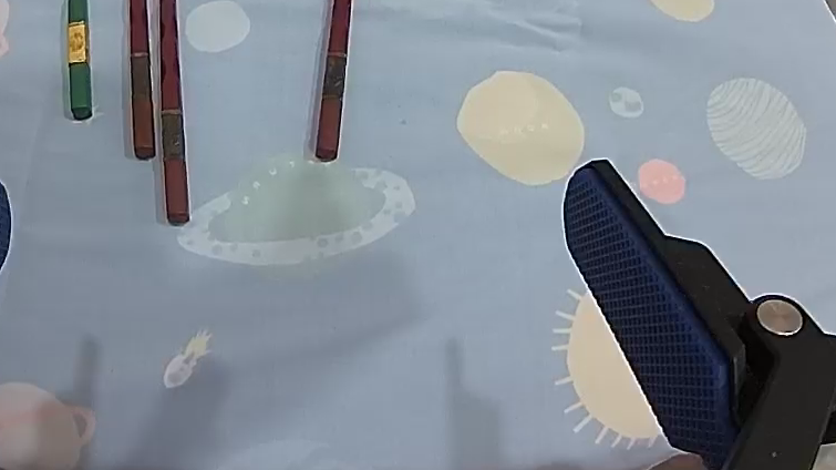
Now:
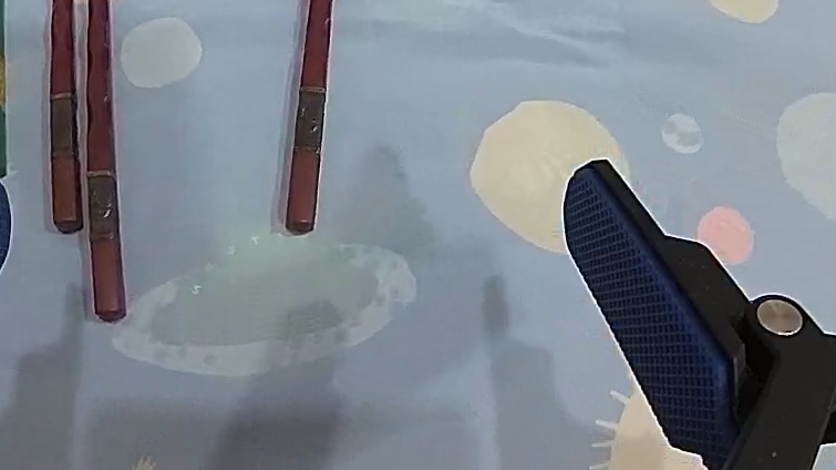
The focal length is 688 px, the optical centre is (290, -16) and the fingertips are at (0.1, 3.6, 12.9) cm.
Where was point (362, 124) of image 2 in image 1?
[374, 82]
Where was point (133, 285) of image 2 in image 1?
[196, 197]
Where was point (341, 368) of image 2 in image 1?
[357, 261]
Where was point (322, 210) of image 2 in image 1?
[343, 143]
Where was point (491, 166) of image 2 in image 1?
[473, 117]
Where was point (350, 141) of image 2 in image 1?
[364, 94]
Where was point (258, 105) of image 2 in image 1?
[294, 66]
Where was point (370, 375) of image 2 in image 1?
[379, 267]
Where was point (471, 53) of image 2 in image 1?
[459, 35]
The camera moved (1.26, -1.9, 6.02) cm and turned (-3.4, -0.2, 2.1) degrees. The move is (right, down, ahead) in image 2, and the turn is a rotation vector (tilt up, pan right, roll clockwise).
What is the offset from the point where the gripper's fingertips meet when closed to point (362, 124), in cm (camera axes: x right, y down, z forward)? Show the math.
Match in image 1: (374, 82)
Lens distortion: small
With the camera's turn undone = (374, 82) rotated by (3.4, 0.2, -2.1) degrees = (379, 38)
Disparity in y = 38 - 124 = -86 px
Pixels from centre = 38 - (-16) = 54 px
Depth = (focal length * move down - pixels from centre * move ahead) / disparity = (688 * (-1.9) - 54 * 6.02) / (-86) = (-1307.2 - 325.08) / (-86) = -1632.28 / (-86) = 19.0 cm
Right of the camera = (x - centre x) * depth / focal length = (362 - 290) * 19.0 / 688 = 2.0 cm
Down from the camera = (y - centre y) * depth / focal length = (124 - (-16)) * 19.0 / 688 = 3.9 cm
From the fingertips = (right, down, depth) - fingertips = (2.0, 3.9, 19.0) - (0.1, 3.6, 12.9) = (1.9, 0.3, 6.1) cm
Would closing now pinch that exact spot? no
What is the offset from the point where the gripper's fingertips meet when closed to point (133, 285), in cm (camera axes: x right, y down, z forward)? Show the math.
Match in image 1: (196, 197)
Lens distortion: too large to triangulate
Estimated depth: about 16.2 cm
Right of the camera: about -4.1 cm
Down from the camera: about 7.8 cm
From the fingertips = (right, down, depth) - fingertips = (-4.1, 7.8, 16.2) - (0.1, 3.6, 12.9) = (-4.2, 4.2, 3.3) cm
Would closing now pinch that exact spot? no
